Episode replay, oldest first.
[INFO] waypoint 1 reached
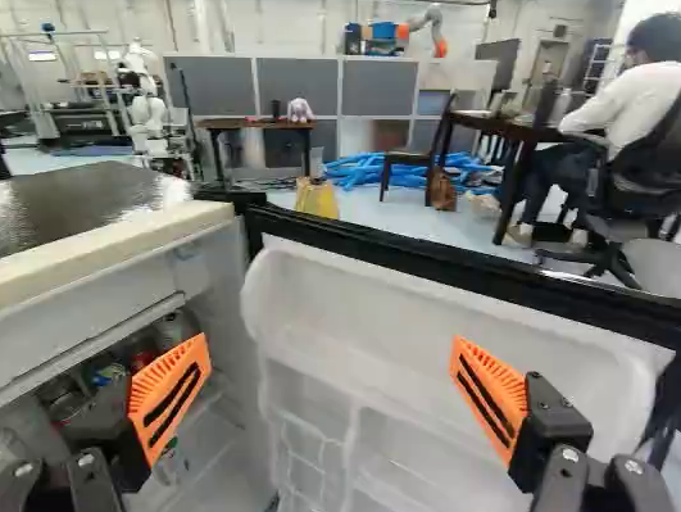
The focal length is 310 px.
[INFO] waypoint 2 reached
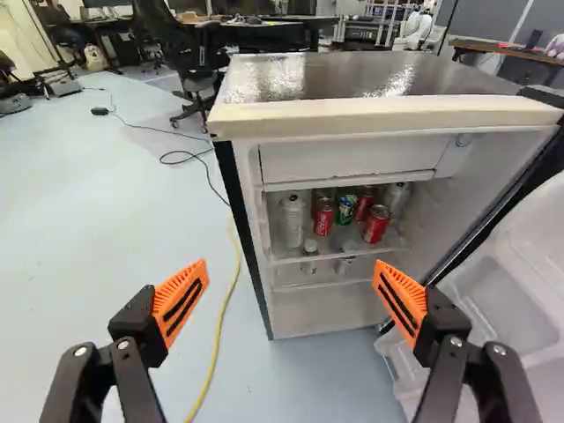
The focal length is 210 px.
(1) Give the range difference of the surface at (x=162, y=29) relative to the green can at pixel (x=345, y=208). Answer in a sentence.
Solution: It's 0.83 m farther away.
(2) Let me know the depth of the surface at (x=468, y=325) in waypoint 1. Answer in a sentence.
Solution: That's 0.30 m.
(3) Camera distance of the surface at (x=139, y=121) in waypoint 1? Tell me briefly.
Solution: Approximately 2.50 m.
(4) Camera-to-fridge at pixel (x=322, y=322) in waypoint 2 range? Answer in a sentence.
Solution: That's 0.80 m.
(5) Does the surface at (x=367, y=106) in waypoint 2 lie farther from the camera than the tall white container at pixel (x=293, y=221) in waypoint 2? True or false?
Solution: false
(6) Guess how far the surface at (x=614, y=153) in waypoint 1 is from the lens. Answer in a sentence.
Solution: It's 1.44 m away.
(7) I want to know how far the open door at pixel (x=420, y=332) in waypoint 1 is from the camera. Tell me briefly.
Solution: Looks like 0.33 m.
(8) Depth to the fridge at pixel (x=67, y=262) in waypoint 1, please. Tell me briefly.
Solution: About 0.25 m.
